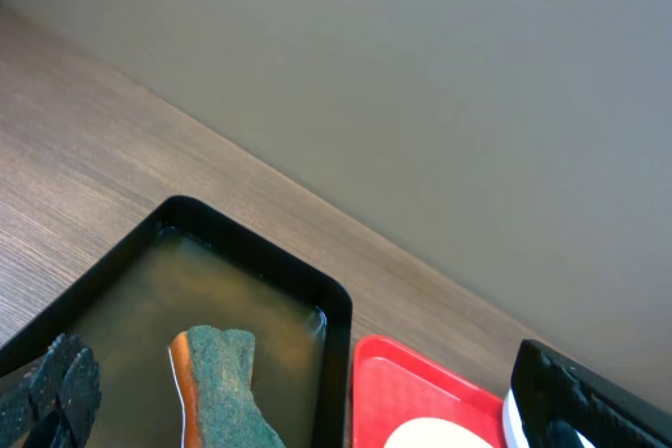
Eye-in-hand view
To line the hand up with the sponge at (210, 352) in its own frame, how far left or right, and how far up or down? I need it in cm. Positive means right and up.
(-6.1, -12.5)
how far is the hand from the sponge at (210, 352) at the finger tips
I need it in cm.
19.1
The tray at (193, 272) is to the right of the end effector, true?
no
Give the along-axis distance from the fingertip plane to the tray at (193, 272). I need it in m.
0.232
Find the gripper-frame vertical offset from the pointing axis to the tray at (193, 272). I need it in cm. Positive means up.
-13.0
